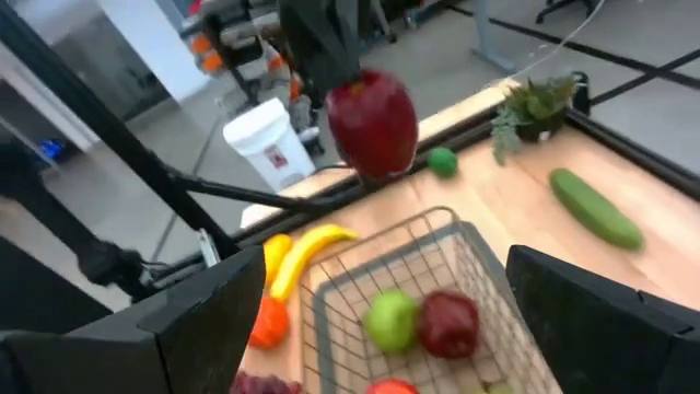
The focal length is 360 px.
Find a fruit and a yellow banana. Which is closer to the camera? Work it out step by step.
Fruit: pixel (584, 201), depth ≈ 46.7 cm
Yellow banana: pixel (324, 234), depth ≈ 66.9 cm
Compare the depths: 46.7 < 66.9
Closer to the camera: fruit
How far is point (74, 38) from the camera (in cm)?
476.8
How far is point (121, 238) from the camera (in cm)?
334.2
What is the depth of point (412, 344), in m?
0.451
